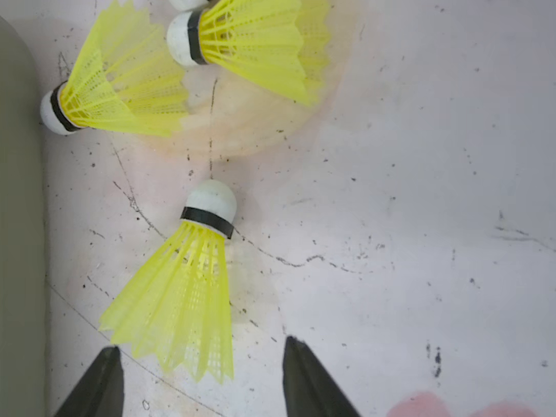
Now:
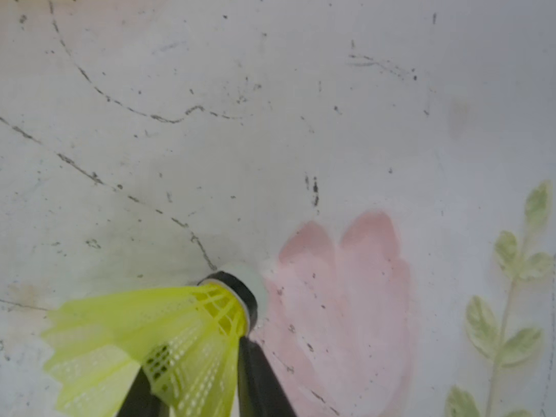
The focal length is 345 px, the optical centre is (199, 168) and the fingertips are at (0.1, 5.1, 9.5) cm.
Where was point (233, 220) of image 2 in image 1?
[342, 366]
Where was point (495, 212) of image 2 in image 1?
out of view
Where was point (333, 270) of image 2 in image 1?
out of view
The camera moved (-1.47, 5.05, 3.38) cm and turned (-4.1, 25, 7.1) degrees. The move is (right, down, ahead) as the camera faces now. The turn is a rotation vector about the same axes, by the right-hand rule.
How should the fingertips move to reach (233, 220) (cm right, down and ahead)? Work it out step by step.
Same point in image 1: (342, 366)
Lens distortion: small, but non-square pixels can throw off triangulation
Depth ≈ 15.4 cm
Right of the camera = (x − centre x) × depth ÷ focal length = (233 − 199) × 15.4 ÷ 345 = 1.5 cm
Down from the camera = (y − centre y) × depth ÷ focal length = (220 − 168) × 15.4 ÷ 345 = 2.3 cm
From the fingertips = (right, down, depth) − fingertips = (1.5, 2.3, 15.4) − (0.1, 5.1, 9.5) = (1.4, -2.8, 5.9) cm
Between the fingers? no
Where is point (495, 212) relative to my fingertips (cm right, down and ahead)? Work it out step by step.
Same point in image 1: out of view, so can't triangulate
Depth ≈ 18.0 cm
Right of the camera = (x − centre x) × depth ÷ focal length = (495 − 199) × 18.0 ÷ 345 = 15.4 cm
Down from the camera = (y − centre y) × depth ÷ focal length = (212 − 168) × 18.0 ÷ 345 = 2.3 cm
From the fingertips = (right, down, depth) − fingertips = (15.4, 2.3, 18.0) − (0.1, 5.1, 9.5) = (15.3, -2.8, 8.5) cm
Between the fingers? no
